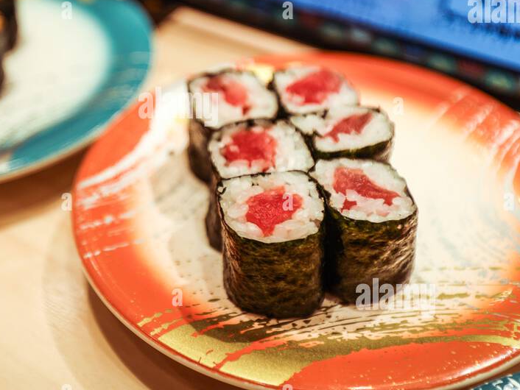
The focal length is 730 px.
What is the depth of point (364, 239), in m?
0.188
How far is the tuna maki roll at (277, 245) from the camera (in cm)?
18.5
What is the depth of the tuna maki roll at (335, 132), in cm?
21.5
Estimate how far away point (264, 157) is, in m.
0.212
